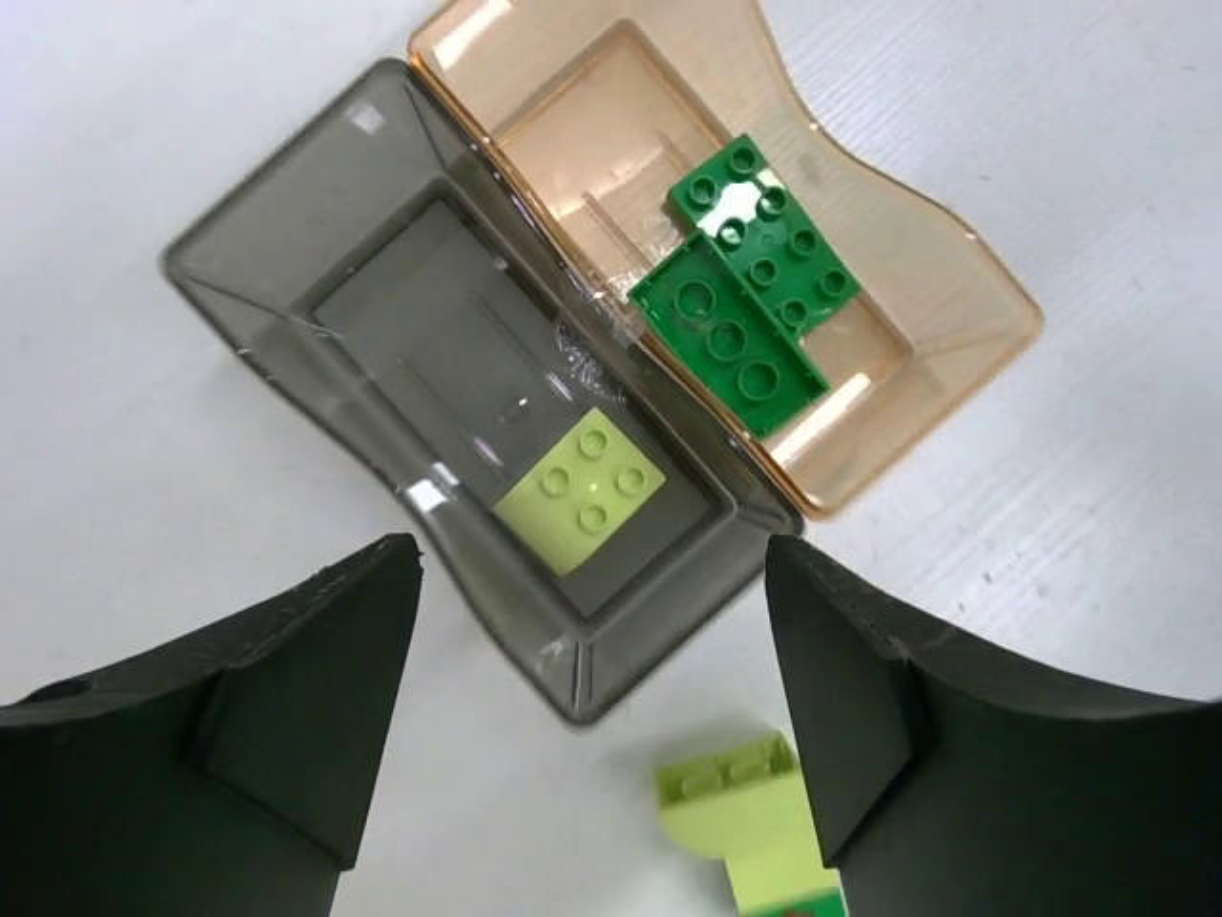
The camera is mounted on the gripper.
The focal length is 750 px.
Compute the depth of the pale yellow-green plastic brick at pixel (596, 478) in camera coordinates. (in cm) 23.1 centimetres from the camera.
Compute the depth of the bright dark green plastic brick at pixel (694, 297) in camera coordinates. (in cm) 23.7 centimetres from the camera.
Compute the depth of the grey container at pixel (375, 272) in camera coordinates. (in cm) 24.8 centimetres from the camera.
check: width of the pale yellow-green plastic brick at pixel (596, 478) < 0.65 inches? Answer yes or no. No.
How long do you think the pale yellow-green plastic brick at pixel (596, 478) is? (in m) 0.046 metres.
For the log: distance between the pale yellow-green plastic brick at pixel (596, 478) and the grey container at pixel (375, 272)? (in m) Roughly 0.102 metres in a straight line.
